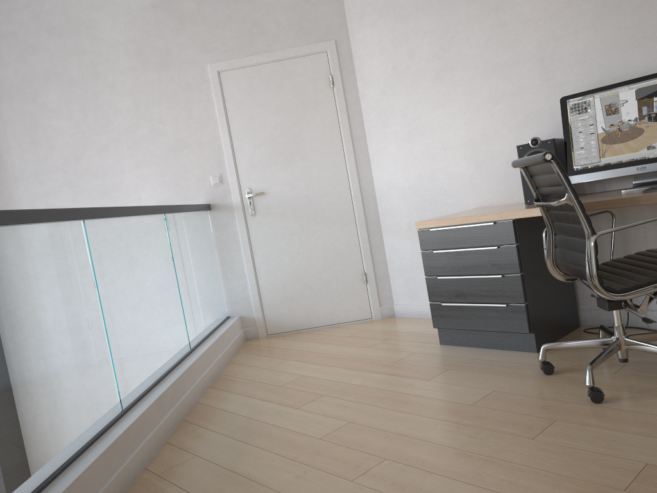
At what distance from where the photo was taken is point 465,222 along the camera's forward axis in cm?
307

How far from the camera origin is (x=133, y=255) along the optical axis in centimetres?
285

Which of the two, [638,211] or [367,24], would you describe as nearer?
[638,211]

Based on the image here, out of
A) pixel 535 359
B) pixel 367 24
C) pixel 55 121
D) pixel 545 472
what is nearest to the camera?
pixel 545 472

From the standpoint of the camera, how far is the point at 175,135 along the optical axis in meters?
4.36

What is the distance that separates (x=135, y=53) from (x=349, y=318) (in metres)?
2.60

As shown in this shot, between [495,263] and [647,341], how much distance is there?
31.2 inches

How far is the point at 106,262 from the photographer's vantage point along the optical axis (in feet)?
8.33

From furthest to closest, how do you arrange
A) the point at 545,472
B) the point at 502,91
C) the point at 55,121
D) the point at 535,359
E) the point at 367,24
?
1. the point at 55,121
2. the point at 367,24
3. the point at 502,91
4. the point at 535,359
5. the point at 545,472

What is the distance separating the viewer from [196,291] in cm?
376

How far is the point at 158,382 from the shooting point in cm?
286

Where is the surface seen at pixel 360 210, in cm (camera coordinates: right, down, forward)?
(25, -27, 433)

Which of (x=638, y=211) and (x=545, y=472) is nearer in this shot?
(x=545, y=472)

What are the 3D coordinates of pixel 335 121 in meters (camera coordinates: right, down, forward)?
(0.06, -0.95, 4.29)

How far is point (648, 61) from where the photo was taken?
9.25 ft

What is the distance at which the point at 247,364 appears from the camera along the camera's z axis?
3.73 m

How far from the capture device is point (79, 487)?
1.87 metres

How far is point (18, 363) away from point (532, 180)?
2.17 m

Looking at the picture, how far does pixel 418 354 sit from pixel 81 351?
72.5 inches

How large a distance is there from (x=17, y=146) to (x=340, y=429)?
356 cm

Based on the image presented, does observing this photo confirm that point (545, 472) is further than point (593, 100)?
No

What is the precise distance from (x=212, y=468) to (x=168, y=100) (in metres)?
3.00

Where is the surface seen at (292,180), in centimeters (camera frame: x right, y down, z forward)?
(-27, -50, 434)
